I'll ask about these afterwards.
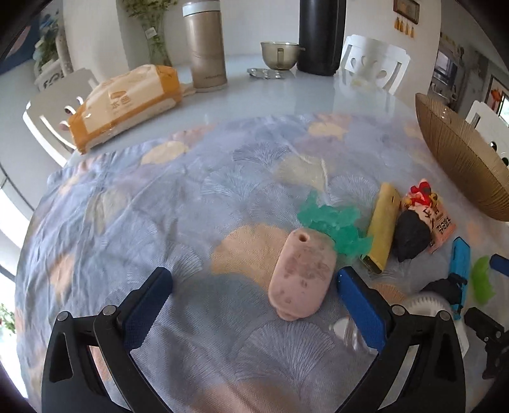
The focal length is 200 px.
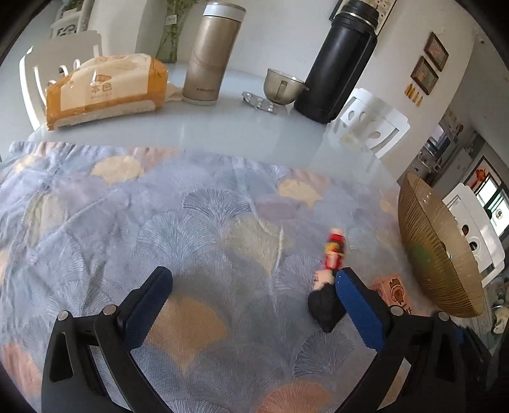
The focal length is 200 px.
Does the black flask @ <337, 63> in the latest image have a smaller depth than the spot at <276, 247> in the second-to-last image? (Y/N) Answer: N.
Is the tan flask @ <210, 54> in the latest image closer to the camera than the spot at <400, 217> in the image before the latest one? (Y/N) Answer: N.
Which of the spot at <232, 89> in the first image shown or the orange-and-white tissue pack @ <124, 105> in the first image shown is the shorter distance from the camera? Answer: The orange-and-white tissue pack @ <124, 105> in the first image shown.
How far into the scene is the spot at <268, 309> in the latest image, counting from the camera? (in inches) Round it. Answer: 5 inches.
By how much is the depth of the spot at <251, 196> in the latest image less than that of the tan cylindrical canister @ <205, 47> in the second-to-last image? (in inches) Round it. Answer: 3 inches.
